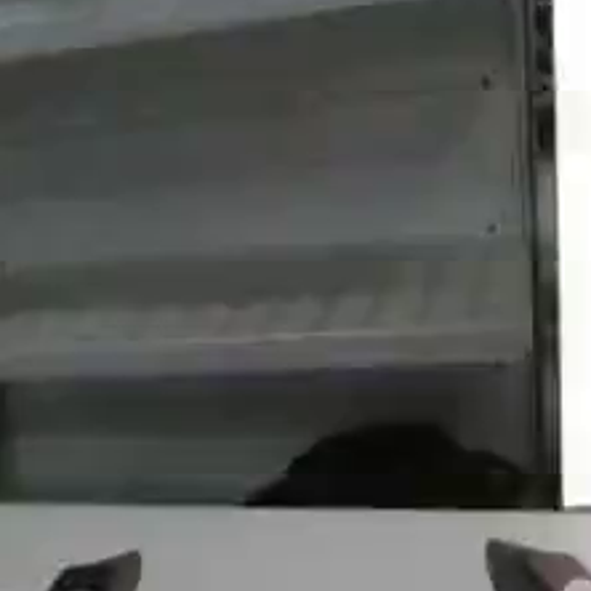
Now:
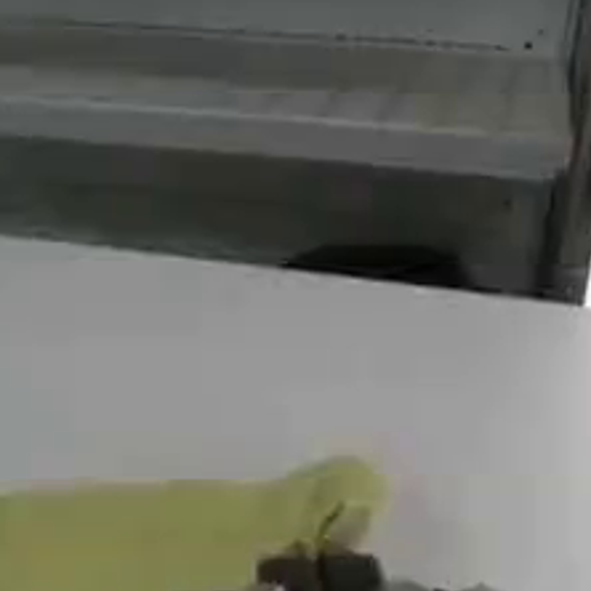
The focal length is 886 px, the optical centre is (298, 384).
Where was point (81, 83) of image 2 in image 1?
[105, 323]
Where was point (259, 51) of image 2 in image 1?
[257, 268]
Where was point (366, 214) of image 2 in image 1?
[372, 393]
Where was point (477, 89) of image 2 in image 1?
[449, 279]
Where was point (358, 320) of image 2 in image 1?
[337, 546]
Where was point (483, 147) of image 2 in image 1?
[456, 338]
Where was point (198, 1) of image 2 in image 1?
[199, 231]
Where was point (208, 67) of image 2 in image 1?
[214, 291]
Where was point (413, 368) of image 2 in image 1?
[381, 585]
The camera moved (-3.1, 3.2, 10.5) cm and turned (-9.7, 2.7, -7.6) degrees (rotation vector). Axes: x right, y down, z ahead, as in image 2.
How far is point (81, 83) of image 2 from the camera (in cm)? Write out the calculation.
Same point in image 1: (105, 323)
Lens distortion: small
Without the rotation = (105, 323) rotated by (9.7, -2.7, 7.6) degrees = (75, 139)
Disparity in y = 139 - 83 = 56 px
Pixels from centre = 139 - 384 = -245 px
Depth = (focal length · move down - pixels from centre · move ahead) / disparity = (886 · 3.2 - (-245) · 10.5) / 56 = (2835.2 - (-2572.5)) / 56 = 5407.7 / 56 = 96.6 cm
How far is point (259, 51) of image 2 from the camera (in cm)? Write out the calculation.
Same point in image 1: (257, 268)
Lens distortion: small
Without the rotation = (257, 268) rotated by (9.7, -2.7, 7.6) degrees = (239, 103)
Disparity in y = 103 - 51 = 52 px
Pixels from centre = 103 - 384 = -281 px
Depth = (focal length · move down - pixels from centre · move ahead) / disparity = (886 · 3.2 - (-281) · 10.5) / 52 = (2835.2 - (-2950.5)) / 52 = 5785.7 / 52 = 111.3 cm
